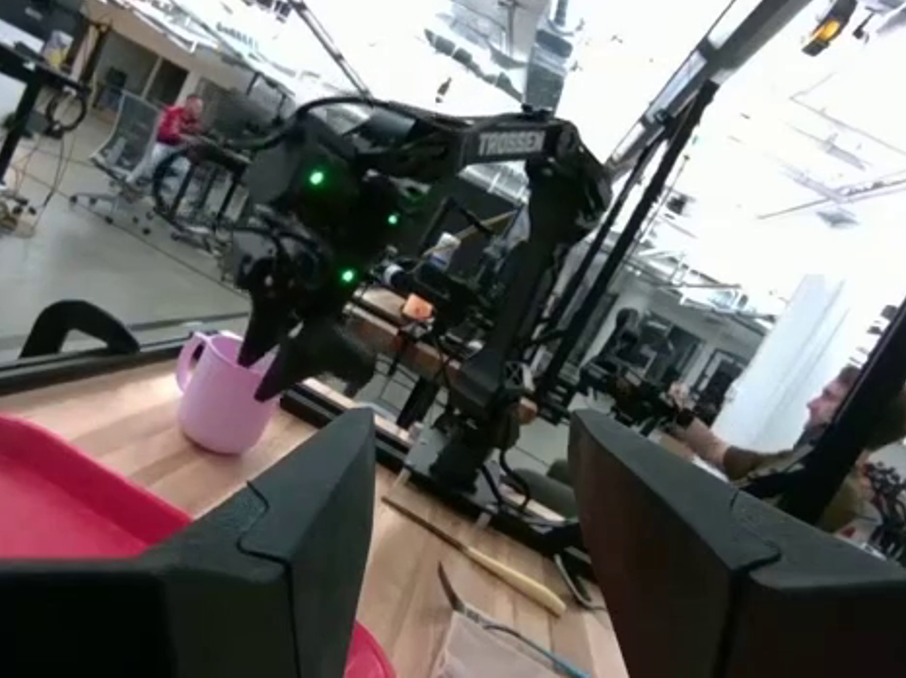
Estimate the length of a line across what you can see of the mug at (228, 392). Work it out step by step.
Actual size ~ 12.0 cm
Edges: (228, 335), (228, 453)
Apparent size = 453 - 335 = 118 px
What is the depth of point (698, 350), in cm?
491.5
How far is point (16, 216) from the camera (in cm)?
382.0
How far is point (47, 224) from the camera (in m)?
4.317
